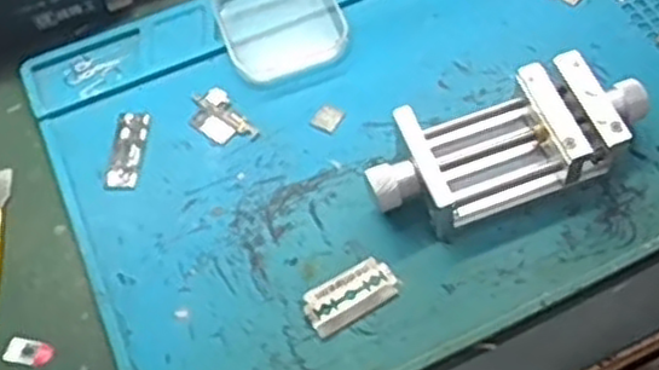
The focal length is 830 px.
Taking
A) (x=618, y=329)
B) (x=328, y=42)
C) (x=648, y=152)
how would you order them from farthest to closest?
(x=328, y=42), (x=648, y=152), (x=618, y=329)

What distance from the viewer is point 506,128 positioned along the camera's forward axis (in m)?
0.399

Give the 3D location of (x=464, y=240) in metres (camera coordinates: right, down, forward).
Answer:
(0.062, 0.025, 0.380)

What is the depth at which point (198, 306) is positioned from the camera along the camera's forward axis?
379mm

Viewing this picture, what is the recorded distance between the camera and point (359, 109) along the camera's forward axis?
16.76 inches

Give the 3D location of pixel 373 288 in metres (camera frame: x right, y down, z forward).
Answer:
(0.020, 0.046, 0.372)

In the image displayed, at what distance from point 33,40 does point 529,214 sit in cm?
28.1

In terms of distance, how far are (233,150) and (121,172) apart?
0.055 metres

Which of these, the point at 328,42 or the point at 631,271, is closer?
the point at 631,271

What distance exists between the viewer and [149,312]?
0.380 metres

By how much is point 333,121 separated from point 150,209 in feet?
0.322

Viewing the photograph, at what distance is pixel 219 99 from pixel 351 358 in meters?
0.154

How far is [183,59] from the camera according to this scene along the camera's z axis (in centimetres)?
45.3

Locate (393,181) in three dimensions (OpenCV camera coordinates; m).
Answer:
(0.029, -0.001, 0.375)

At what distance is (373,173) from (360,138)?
0.145ft

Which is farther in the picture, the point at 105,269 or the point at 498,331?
the point at 105,269

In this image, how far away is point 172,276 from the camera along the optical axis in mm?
388

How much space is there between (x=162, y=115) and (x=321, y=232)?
4.23 inches

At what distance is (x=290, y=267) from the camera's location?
1.260 feet

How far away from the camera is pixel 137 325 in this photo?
378mm

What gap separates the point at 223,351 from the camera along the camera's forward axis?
1.204 ft

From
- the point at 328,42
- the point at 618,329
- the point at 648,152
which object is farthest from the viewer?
the point at 328,42
